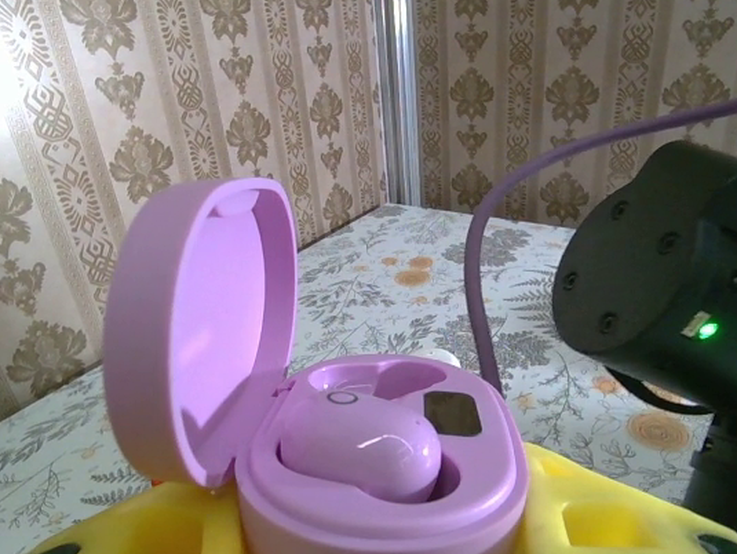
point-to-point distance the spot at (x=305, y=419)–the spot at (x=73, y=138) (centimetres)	48.6
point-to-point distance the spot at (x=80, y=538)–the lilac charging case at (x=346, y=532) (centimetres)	3.2
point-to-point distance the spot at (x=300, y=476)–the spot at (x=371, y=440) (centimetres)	0.9
